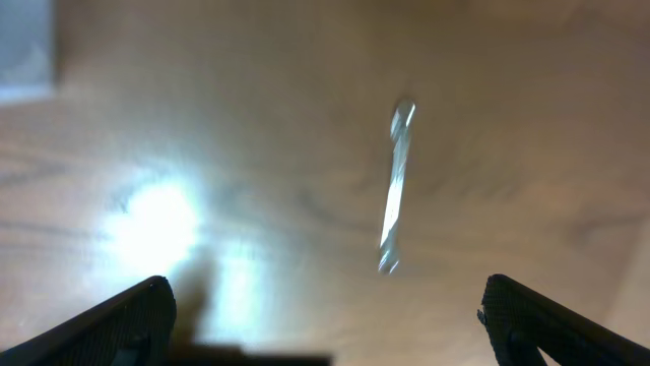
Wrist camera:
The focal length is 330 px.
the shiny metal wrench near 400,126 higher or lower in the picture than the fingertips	higher
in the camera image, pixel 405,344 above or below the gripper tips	below
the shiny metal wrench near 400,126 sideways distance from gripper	7.2 cm right
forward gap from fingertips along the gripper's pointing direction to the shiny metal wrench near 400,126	23.1 cm
